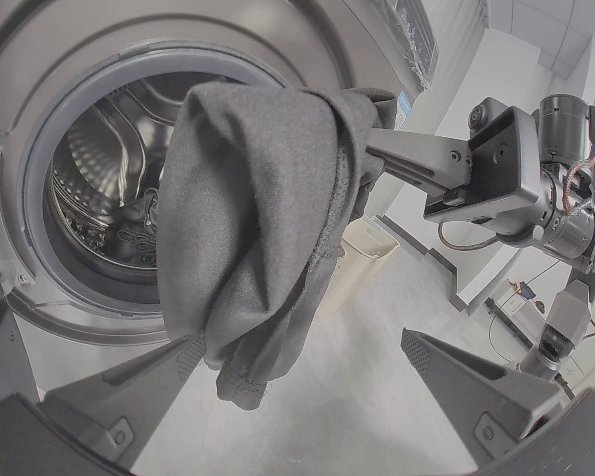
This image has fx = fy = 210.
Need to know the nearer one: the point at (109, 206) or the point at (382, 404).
point at (109, 206)
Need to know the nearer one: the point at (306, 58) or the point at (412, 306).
point at (306, 58)
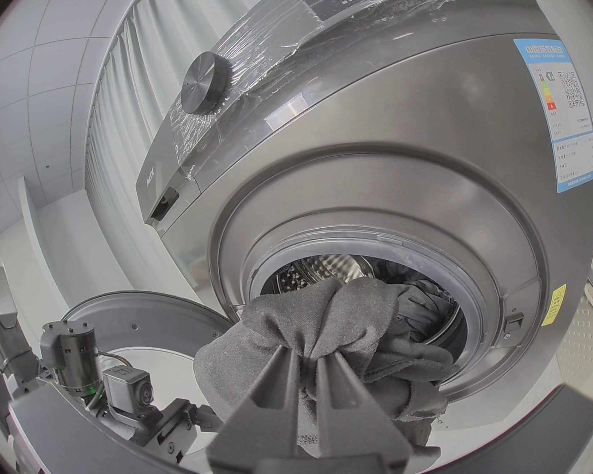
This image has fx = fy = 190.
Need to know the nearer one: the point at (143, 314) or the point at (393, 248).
point at (393, 248)
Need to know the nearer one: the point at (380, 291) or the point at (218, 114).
point at (380, 291)
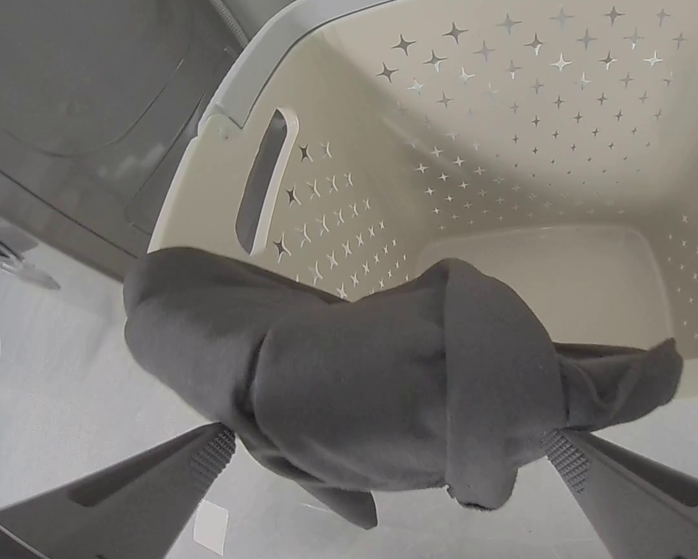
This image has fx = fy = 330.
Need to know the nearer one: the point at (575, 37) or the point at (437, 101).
point at (575, 37)
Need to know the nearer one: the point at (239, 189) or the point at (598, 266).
point at (239, 189)
